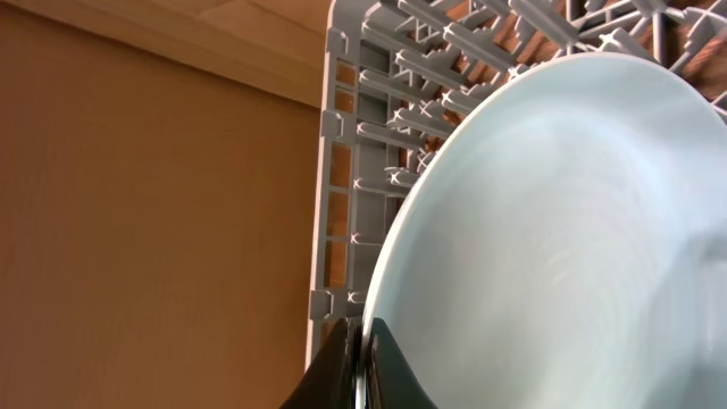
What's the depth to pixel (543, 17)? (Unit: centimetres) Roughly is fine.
The camera is 25 cm from pixel (543, 17).
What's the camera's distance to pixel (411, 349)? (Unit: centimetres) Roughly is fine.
Maybe 12 cm.
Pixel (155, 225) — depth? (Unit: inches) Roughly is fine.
About 18 in.
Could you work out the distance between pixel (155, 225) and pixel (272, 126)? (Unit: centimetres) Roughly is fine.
~21 cm
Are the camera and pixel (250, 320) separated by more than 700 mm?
Nope
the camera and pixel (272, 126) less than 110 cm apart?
Yep
